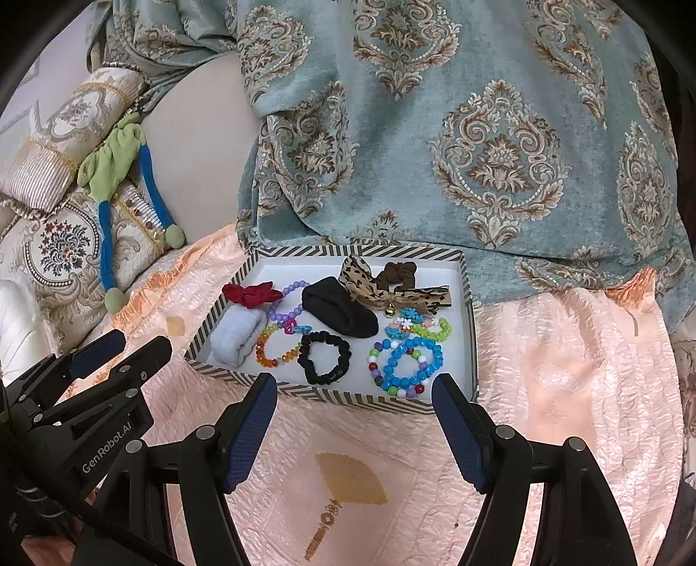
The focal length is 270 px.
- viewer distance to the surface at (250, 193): 18 inches
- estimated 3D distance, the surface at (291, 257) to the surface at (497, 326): 13 inches
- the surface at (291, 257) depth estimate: 17 inches
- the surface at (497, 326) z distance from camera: 11 inches
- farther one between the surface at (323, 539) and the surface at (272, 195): The surface at (272, 195)
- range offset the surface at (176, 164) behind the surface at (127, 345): 7 inches
